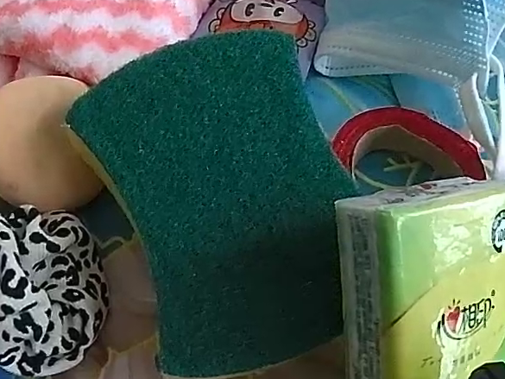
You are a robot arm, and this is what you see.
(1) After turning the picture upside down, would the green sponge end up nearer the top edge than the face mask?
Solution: Yes
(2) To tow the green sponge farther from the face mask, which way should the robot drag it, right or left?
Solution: Left
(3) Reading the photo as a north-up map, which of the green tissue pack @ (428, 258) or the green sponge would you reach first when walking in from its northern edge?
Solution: The green sponge
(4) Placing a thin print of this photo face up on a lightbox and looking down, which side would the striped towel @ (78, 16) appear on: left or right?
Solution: Left
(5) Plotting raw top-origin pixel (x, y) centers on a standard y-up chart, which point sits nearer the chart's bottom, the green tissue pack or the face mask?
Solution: The face mask
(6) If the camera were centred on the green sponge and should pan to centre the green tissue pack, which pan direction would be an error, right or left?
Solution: Left
